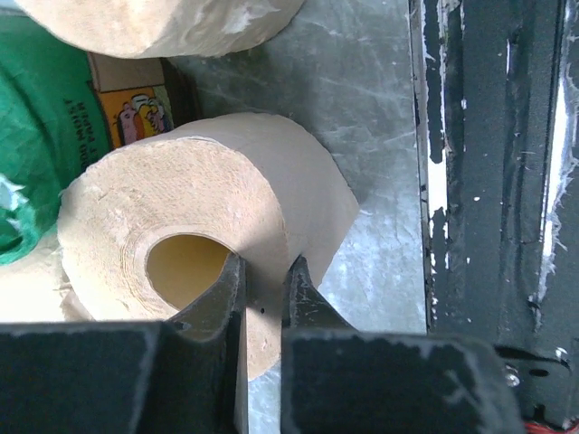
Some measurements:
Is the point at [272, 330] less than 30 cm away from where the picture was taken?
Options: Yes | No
Yes
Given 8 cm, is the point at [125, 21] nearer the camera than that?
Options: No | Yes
No
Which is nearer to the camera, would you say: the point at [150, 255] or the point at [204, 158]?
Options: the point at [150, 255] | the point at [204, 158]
the point at [204, 158]
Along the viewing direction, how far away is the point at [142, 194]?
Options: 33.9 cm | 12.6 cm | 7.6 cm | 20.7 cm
12.6 cm
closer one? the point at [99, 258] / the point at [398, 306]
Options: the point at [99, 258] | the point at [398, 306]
the point at [99, 258]
